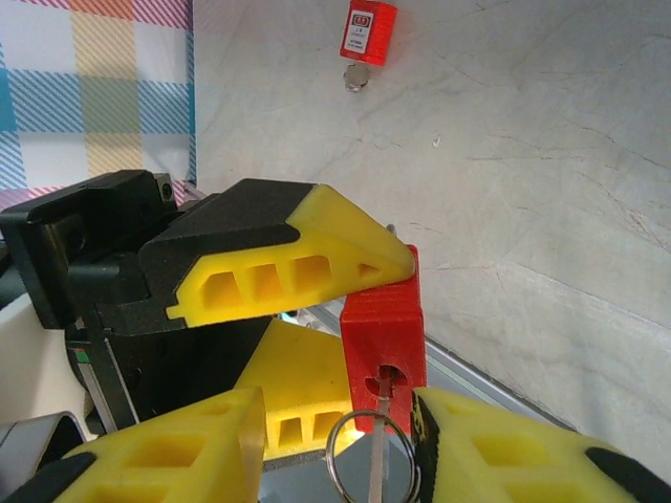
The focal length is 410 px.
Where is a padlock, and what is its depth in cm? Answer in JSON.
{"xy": [385, 340], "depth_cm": 10.1}
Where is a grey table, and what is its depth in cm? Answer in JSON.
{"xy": [545, 157], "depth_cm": 25.9}
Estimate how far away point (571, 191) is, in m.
0.25
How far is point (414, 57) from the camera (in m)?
0.33
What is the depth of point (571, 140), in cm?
24.5
